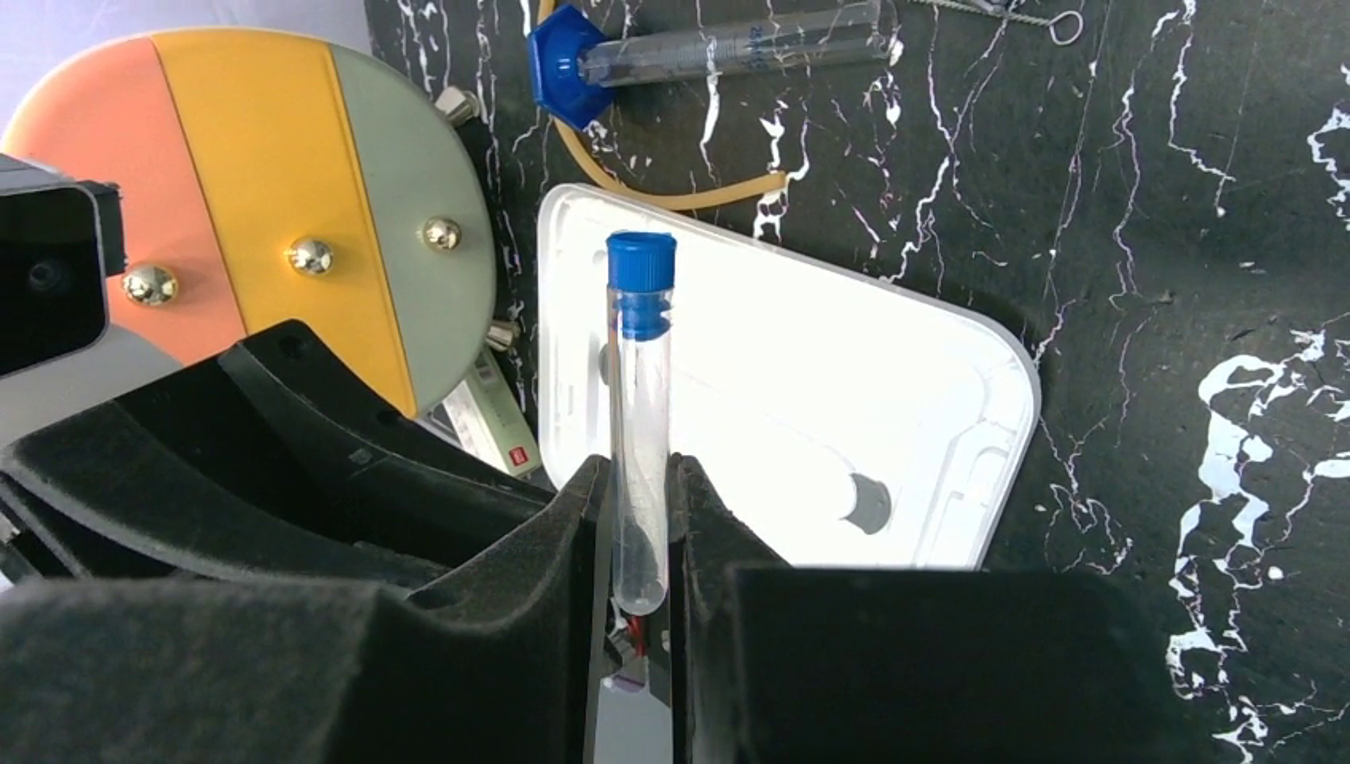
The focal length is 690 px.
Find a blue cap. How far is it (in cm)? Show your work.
Location: (639, 250)
Edges: (608, 262), (674, 262)
Size in the image = 674 - 608 = 66 px
Physical size ≈ 1.2 cm
Depth = focal length × physical size / size in the image = 690 × 1.2 / 66 = 12.5 cm
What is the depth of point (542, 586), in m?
0.076
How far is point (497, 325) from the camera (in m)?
0.493
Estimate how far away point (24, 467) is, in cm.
12.6
